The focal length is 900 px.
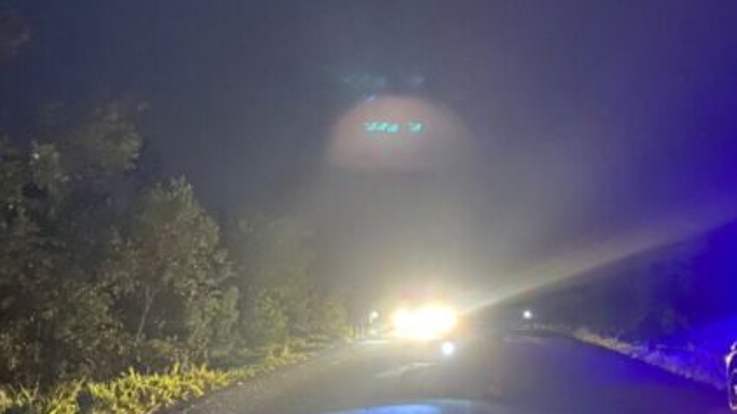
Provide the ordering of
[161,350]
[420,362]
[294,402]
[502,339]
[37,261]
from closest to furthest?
[37,261] < [294,402] < [161,350] < [420,362] < [502,339]

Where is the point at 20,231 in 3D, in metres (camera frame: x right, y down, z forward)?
(-4.30, 0.31, 11.34)

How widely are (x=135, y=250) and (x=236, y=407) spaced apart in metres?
3.91

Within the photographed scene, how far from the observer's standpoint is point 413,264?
62108 millimetres

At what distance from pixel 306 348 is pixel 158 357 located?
420 inches

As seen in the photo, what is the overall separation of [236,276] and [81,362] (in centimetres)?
1078

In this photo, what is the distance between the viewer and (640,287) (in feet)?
122

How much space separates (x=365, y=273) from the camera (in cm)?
4767

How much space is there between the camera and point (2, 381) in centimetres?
1240

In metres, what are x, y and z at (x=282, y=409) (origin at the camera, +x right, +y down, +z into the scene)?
(-1.31, 3.09, 13.76)

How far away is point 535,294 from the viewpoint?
7413 centimetres

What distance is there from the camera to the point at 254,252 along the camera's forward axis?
25.6 m

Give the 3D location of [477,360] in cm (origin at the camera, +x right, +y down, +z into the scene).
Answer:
(285, 402, 2341)

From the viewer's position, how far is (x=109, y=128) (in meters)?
13.7

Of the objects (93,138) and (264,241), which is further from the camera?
(264,241)

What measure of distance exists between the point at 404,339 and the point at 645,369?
1411cm

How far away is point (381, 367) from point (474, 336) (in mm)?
16081

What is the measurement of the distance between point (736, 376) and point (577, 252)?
5613 cm

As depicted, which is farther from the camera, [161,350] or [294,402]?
[161,350]

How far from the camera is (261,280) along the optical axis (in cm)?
2587

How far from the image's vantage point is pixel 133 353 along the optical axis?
16.8 meters

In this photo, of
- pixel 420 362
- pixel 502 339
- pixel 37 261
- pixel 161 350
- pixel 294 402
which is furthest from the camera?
pixel 502 339
